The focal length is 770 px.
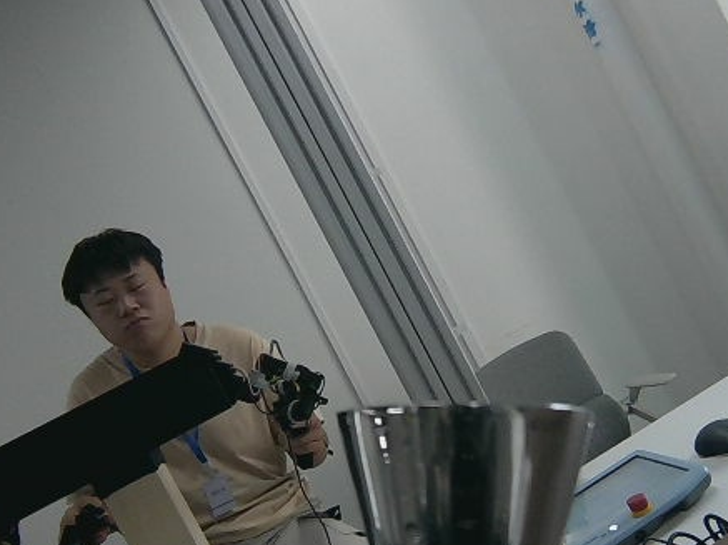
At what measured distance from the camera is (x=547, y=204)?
283.1cm

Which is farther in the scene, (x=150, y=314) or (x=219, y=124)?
(x=219, y=124)

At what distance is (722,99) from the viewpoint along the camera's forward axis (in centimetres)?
234.7

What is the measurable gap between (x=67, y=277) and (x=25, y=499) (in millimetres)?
648

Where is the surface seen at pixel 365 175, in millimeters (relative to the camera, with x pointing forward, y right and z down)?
(717, 2, -89)

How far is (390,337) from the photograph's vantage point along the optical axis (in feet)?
2.319

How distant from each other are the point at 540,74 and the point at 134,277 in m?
1.787

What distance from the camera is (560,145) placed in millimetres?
2866

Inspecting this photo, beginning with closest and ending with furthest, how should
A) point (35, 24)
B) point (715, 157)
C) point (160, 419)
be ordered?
point (160, 419) < point (715, 157) < point (35, 24)

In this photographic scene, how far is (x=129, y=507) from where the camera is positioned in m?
1.252

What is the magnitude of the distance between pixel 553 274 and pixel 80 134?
168.6cm

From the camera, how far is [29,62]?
2595 millimetres

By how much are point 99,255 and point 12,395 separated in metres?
0.952

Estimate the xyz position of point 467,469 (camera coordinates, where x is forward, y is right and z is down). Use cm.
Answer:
(12.8, 1.7, 3.3)

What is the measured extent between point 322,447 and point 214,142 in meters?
1.399

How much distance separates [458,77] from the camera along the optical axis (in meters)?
2.836

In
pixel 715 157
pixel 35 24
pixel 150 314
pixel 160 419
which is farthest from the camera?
pixel 35 24

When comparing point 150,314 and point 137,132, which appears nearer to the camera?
point 150,314

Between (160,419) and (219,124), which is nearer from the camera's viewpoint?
(160,419)

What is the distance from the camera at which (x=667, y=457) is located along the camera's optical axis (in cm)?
119.5

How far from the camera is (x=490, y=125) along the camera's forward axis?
2833 mm

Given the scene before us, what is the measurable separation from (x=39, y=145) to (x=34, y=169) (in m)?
0.078

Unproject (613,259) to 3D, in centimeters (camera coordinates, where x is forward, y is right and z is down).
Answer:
(284.5, 93.0, -5.0)
